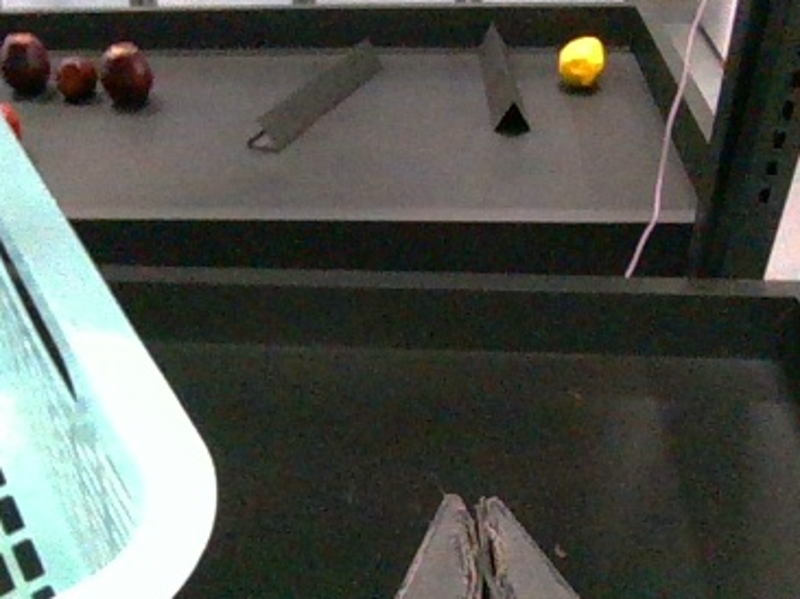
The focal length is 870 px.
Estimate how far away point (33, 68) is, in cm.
131.6
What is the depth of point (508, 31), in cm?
139.8
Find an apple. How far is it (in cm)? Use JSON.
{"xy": [125, 62], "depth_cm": 124.7}
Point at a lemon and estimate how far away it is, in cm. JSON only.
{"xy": [582, 55], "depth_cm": 124.1}
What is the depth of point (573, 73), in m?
1.249
